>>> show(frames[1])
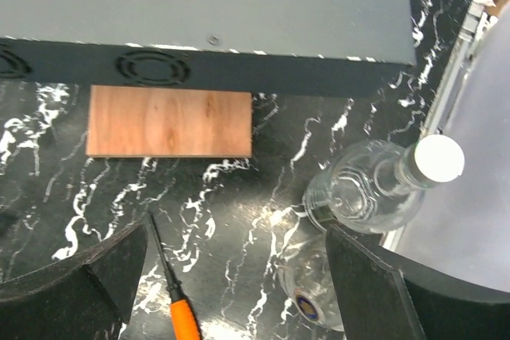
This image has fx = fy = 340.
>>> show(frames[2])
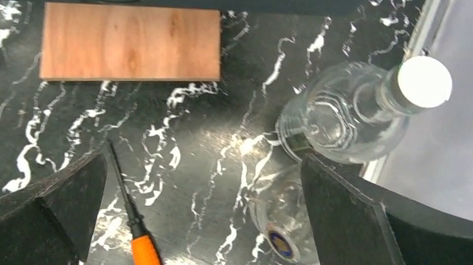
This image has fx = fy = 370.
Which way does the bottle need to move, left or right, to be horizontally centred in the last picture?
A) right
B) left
B
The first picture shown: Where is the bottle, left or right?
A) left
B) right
B
